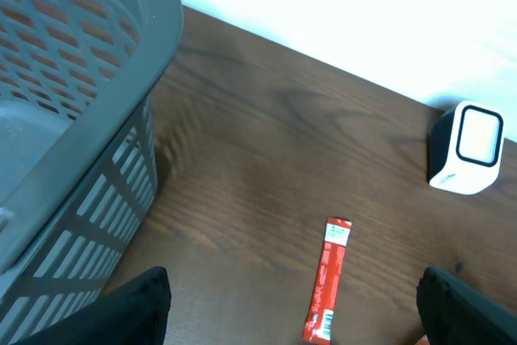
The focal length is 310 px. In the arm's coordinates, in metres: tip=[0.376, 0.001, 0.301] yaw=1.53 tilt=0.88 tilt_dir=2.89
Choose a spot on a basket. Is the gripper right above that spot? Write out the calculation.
Basket: pixel (78, 53)
Where the gripper would land: (226, 298)
Offset right in the picture ≈ -0.145 m
Offset up in the picture ≈ 0.177 m
Picture right, in the arm's axes = (cos(yaw), sin(yaw)) = (cos(1.53), sin(1.53)) = (0.041, 0.999)
Picture up, in the arm's axes = (-sin(yaw), cos(yaw)) = (-0.999, 0.041)
Move = offset right × picture right + offset up × picture up = -0.145 × (0.041, 0.999) + 0.177 × (-0.999, 0.041) = (-0.183, -0.138) m
New position = tip + move = (0.376, 0.001) + (-0.183, -0.138) = (0.193, -0.137) m
Distance to move = √((-0.183)² + (-0.138)²) = 0.229 m
Lined up (within 0.02 m)? 0.229 ≥ 0.02, so no
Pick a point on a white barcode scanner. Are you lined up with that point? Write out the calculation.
White barcode scanner: pixel (466, 138)
Where the gripper would land: (226, 298)
Offset right in the picture ≈ 0.320 m
Offset up in the picture ≈ 0.220 m
Picture right, in the arm's axes = (cos(yaw), sin(yaw)) = (cos(1.53), sin(1.53)) = (0.041, 0.999)
Picture up, in the arm's axes = (-sin(yaw), cos(yaw)) = (-0.999, 0.041)
Move = offset right × picture right + offset up × picture up = 0.320 × (0.041, 0.999) + 0.220 × (-0.999, 0.041) = (-0.207, 0.329) m
New position = tip + move = (0.376, 0.001) + (-0.207, 0.329) = (0.169, 0.330) m
Distance to move = √((-0.207)² + 0.329²) = 0.389 m
Lined up (within 0.02 m)? 0.389 ≥ 0.02, so no
